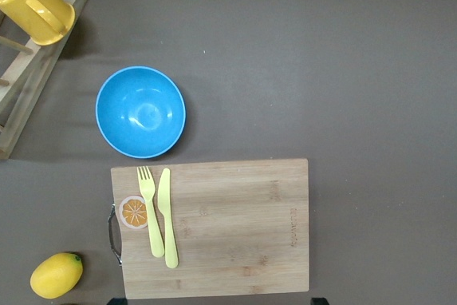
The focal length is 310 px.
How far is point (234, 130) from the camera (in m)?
0.52
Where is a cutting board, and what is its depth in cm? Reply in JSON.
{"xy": [239, 211], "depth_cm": 52.7}
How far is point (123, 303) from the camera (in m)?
0.14
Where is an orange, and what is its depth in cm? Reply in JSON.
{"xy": [133, 208], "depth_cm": 52.2}
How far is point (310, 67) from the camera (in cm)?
50.5
